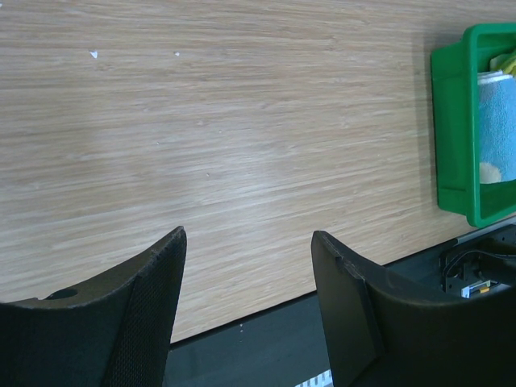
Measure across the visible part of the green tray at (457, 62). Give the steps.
Actual span ≈ 23.9 cm
Edges: (473, 26), (473, 226)
Apparent span = 226 - 26 = 200 px
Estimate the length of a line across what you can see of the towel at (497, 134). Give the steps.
Actual span ≈ 14.2 cm
Edges: (497, 72), (497, 182)
Apparent span = 182 - 72 = 110 px
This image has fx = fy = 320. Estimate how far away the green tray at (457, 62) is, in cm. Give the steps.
Distance = focal length × actual span / apparent span = 320 × 23.9 / 200 = 38.2 cm
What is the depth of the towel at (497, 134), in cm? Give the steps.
Distance = focal length × actual span / apparent span = 320 × 14.2 / 110 = 41.3 cm
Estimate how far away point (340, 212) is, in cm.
37.9
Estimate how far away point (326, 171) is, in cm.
36.2
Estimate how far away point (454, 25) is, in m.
0.43
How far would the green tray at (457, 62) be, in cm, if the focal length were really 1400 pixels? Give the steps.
Distance = focal length × actual span / apparent span = 1400 × 23.9 / 200 = 167.3 cm
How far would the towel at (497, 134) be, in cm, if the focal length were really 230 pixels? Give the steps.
Distance = focal length × actual span / apparent span = 230 × 14.2 / 110 = 29.7 cm
